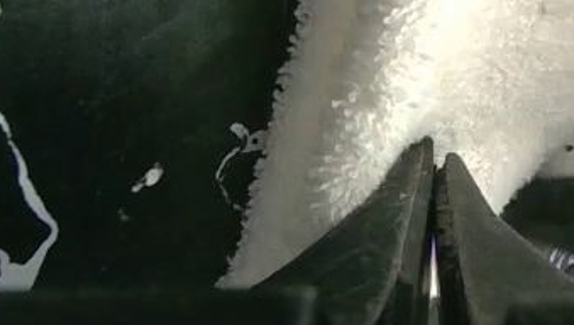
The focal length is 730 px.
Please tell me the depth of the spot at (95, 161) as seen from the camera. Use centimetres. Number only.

9.5

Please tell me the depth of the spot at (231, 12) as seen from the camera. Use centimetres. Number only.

9.8

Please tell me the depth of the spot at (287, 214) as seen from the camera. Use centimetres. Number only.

12.0

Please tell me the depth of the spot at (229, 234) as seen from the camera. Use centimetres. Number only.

12.2

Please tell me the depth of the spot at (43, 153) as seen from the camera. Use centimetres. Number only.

8.9

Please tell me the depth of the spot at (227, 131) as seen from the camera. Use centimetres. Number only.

11.0

